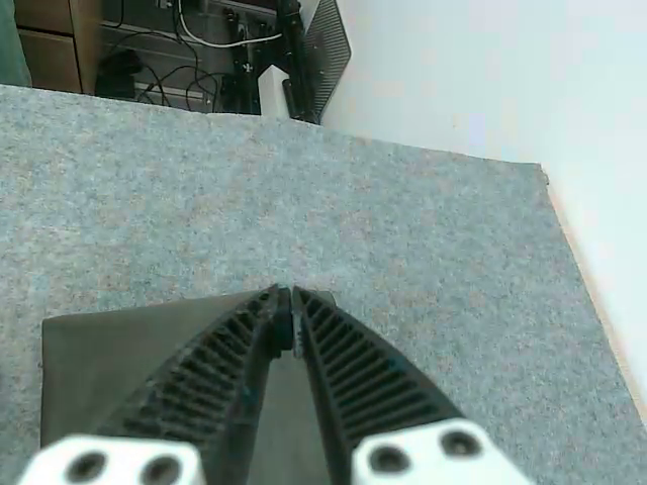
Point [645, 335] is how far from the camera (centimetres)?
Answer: 42.7 cm
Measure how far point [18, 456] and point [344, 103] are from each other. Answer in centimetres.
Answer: 94.8 cm
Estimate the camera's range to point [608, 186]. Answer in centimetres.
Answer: 47.3 cm
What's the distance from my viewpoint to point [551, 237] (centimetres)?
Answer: 47.0 cm
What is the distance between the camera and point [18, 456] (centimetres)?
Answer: 24.8 cm
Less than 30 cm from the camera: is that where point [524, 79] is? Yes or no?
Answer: no
